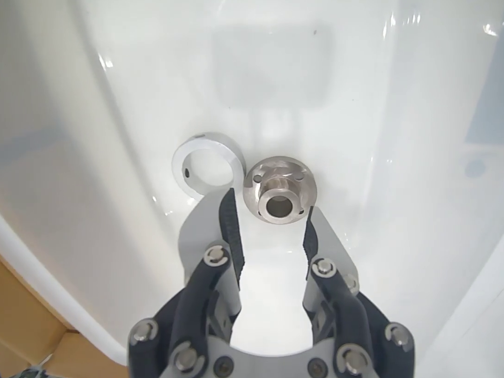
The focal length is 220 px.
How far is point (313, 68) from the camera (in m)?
0.127
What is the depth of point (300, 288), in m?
0.242
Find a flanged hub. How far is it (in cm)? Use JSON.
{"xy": [282, 183], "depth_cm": 15.0}
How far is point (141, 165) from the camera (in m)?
0.170
